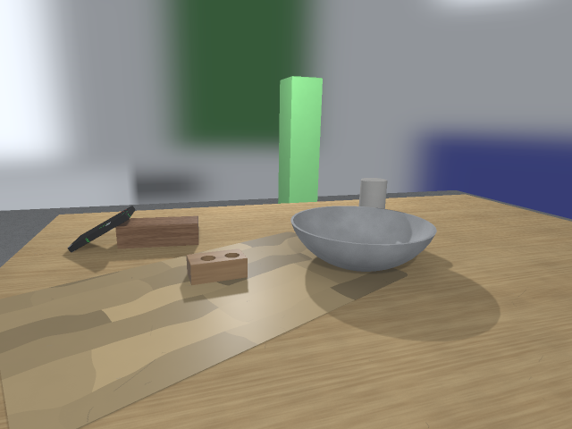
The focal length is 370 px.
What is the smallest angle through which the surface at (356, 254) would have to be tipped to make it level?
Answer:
60°
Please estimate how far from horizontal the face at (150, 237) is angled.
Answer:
90°
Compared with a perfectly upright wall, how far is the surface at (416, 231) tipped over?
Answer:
32°
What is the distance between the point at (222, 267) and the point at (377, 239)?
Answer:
9.0 inches
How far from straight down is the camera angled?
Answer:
76°
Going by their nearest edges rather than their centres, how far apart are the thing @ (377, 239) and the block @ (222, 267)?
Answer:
2.6 inches
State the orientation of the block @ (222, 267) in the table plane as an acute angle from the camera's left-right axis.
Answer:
22°
